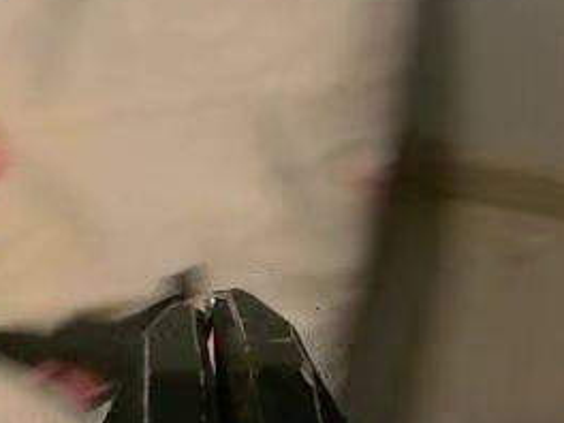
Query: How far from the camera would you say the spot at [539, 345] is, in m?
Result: Roughly 0.928 m.
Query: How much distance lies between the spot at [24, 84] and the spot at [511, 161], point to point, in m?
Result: Close to 0.579 m.
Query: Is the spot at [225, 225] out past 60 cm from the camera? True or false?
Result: False.
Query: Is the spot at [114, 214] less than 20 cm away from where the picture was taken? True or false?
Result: False.
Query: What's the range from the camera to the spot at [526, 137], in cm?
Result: 91.3 cm.
